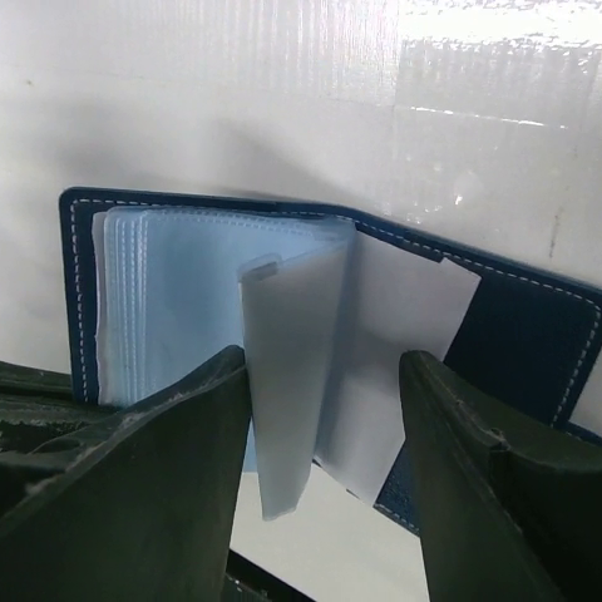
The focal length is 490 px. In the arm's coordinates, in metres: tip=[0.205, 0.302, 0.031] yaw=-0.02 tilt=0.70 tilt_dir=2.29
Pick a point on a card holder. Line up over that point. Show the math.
Card holder: at (531, 335)
Going straight down, the gripper lands at: (355, 340)
Gap right in the image ≈ 0.054 m
Gap up in the image ≈ 0.013 m
Image right, in the arm's axes = (cos(yaw), sin(yaw)) = (cos(-0.02), sin(-0.02)) = (1.000, -0.020)
Image up, in the arm's axes = (-sin(yaw), cos(yaw)) = (0.020, 1.000)
Move = gap right × image right + gap up × image up = 0.054 × (1.000, -0.020) + 0.013 × (0.020, 1.000) = (0.054, 0.012) m
New position = tip + move = (0.205, 0.302) + (0.054, 0.012) = (0.259, 0.314) m
Length of the move = √(0.054² + 0.012²) = 0.055 m
Lined up before the move (within 0.02 m)? 0.055 ≥ 0.02, so no
